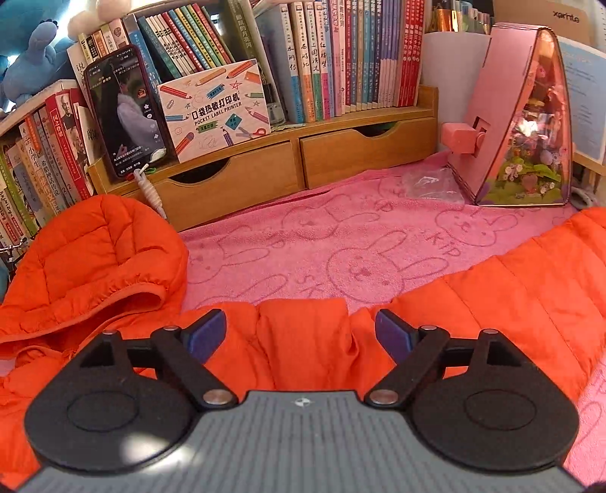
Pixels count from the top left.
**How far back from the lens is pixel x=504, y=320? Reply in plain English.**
The camera is 14.6 centimetres from pixel x=504, y=320.

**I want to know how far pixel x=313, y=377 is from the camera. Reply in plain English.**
Its depth is about 13.4 centimetres.

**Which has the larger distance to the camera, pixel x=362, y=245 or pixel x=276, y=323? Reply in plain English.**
Pixel x=362, y=245, by depth.

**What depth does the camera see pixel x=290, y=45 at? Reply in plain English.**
28.2 centimetres, roughly.

